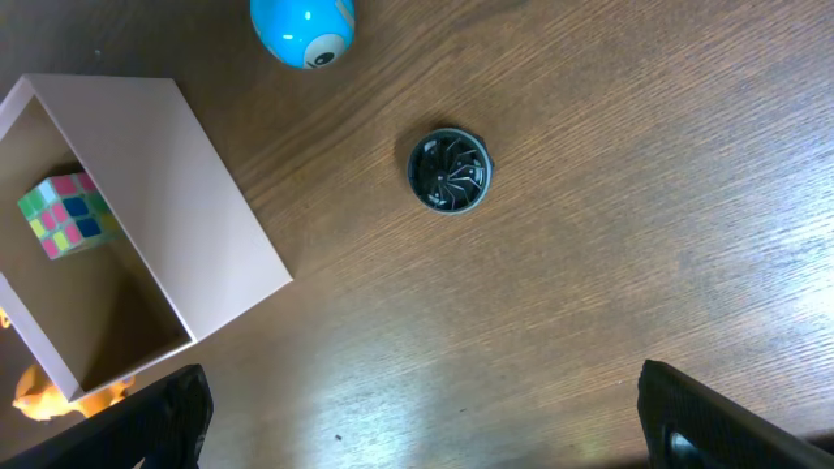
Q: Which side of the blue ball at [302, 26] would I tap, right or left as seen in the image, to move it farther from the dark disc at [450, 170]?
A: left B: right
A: B: right
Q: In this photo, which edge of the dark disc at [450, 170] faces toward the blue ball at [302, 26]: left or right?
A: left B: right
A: A: left
